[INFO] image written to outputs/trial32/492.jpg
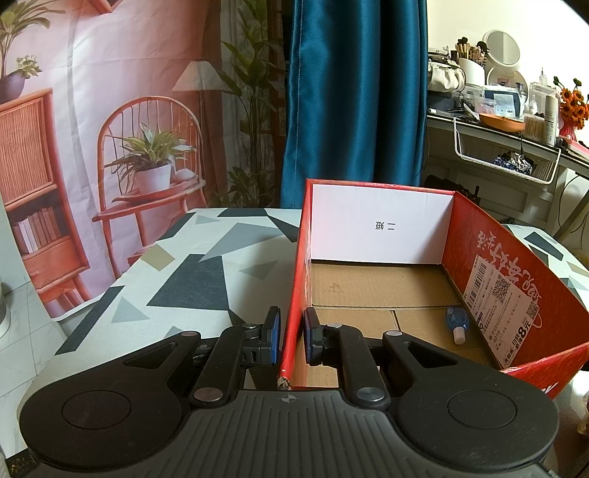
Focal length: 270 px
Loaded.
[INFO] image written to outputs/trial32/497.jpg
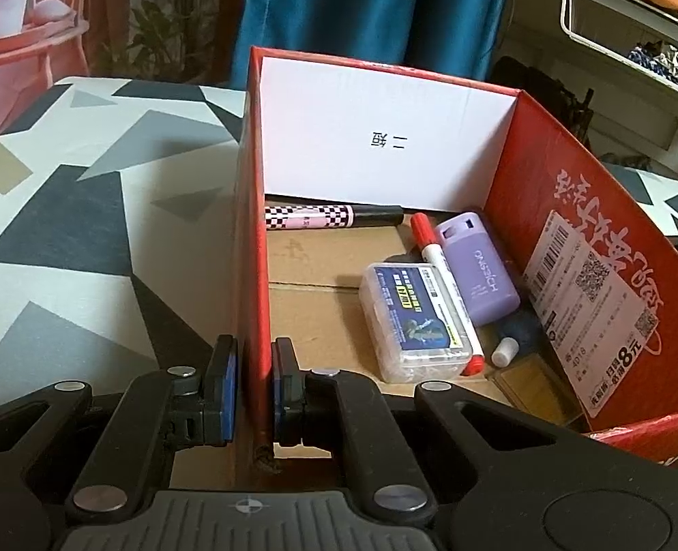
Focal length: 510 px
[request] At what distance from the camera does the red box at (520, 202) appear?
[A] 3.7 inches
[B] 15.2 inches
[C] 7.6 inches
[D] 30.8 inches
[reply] [B] 15.2 inches
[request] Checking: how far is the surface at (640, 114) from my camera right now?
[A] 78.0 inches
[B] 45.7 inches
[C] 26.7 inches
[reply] [B] 45.7 inches
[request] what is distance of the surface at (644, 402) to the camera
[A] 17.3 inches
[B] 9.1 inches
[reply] [B] 9.1 inches
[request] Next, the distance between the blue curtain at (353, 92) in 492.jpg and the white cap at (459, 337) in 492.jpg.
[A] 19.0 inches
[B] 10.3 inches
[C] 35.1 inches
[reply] [A] 19.0 inches
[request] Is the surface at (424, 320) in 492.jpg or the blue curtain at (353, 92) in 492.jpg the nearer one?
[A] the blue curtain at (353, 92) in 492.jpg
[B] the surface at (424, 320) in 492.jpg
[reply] [B] the surface at (424, 320) in 492.jpg
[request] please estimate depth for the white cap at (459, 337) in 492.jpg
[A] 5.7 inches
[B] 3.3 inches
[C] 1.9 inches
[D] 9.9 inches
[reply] [D] 9.9 inches
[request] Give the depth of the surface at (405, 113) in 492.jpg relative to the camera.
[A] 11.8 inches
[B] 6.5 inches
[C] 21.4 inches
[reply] [C] 21.4 inches
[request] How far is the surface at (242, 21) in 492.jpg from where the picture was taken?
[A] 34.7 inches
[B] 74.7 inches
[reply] [A] 34.7 inches
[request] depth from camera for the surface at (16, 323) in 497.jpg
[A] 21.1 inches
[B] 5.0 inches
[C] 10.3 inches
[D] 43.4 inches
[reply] [C] 10.3 inches
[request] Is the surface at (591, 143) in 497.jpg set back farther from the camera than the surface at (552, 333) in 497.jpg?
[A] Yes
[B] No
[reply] [A] Yes
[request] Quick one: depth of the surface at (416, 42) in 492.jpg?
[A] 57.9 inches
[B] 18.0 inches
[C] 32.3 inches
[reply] [B] 18.0 inches
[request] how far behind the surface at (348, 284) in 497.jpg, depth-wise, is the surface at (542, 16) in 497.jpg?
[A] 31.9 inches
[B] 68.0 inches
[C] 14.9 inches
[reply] [A] 31.9 inches
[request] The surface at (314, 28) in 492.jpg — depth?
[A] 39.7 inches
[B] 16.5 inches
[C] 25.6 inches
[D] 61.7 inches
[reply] [B] 16.5 inches
